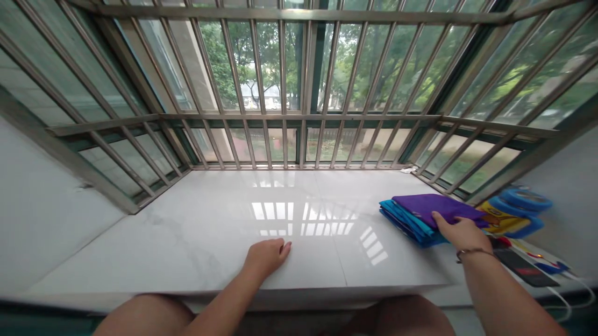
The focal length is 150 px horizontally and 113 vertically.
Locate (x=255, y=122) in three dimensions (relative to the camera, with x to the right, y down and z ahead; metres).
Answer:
(-0.229, -0.312, 0.838)

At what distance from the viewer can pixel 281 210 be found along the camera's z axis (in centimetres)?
134.1

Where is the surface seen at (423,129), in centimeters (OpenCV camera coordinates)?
(75.2, -26.5, 84.7)

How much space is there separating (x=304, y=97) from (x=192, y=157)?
2.939 feet

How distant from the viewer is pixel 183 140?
2.904ft

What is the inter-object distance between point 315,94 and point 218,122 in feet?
1.786

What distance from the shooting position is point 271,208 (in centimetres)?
128.6

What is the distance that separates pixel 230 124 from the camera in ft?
2.630

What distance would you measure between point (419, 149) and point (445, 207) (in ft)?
1.828

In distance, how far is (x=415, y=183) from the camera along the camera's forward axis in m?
0.909

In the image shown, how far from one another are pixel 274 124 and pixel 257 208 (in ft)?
3.117

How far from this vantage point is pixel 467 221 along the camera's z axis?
40.2cm

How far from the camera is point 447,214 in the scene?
0.471 meters

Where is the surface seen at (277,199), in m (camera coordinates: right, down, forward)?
(-0.142, 0.406, 1.224)

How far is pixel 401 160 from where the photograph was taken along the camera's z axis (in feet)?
3.249

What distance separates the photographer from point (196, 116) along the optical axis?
707 millimetres
